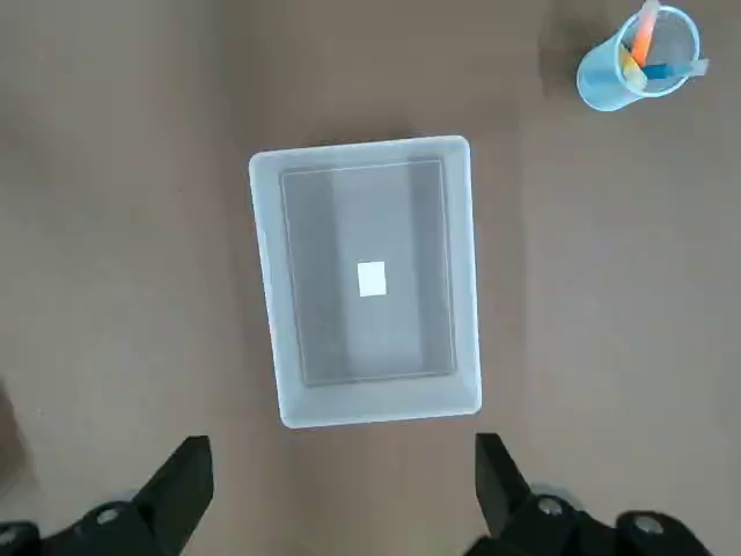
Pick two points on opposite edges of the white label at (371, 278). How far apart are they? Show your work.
Actual size ≈ 4.6 cm
Endpoints: (370, 261), (373, 295)
Apparent size = sqrt((373 - 370)^2 + (295 - 261)^2) = 34 px
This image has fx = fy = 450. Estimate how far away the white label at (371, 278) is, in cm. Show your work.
Distance = focal length * actual size / apparent size = 450 * 4.6 / 34 = 60.9 cm
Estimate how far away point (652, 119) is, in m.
0.570
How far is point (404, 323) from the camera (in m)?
0.618
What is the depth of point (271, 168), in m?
0.535
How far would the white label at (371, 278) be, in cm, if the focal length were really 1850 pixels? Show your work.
Distance = focal length * actual size / apparent size = 1850 * 4.6 / 34 = 250.3 cm
